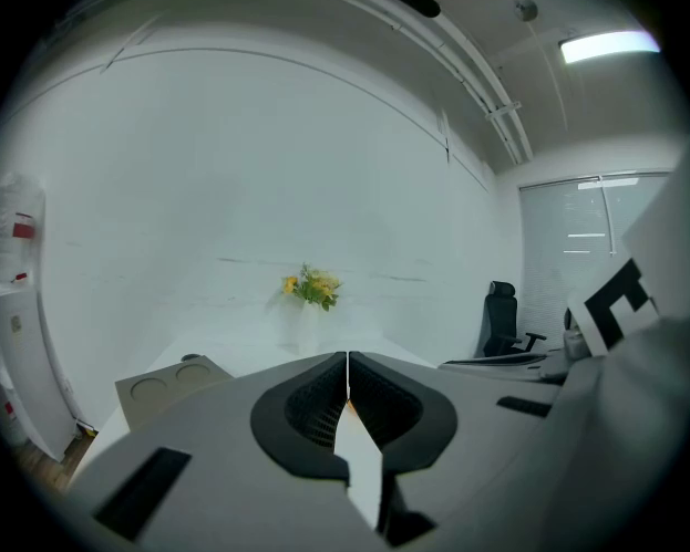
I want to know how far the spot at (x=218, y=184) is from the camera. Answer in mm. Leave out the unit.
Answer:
442
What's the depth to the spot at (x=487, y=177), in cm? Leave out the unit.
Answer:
142.4
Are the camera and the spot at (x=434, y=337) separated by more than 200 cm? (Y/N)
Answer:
N
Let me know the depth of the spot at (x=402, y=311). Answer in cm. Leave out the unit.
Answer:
83.5
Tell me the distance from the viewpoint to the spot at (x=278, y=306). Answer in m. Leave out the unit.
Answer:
0.565
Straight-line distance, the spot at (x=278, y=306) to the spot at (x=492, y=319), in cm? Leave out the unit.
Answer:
195.5
